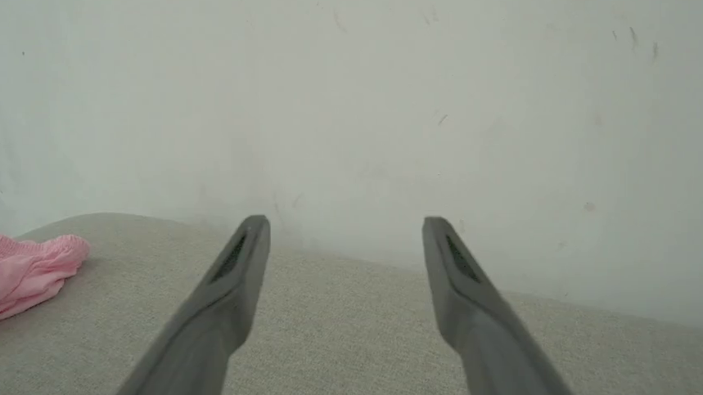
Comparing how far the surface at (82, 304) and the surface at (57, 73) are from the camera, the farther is the surface at (57, 73).
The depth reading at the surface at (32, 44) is 66.0 centimeters.
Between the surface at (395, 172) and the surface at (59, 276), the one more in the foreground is the surface at (59, 276).
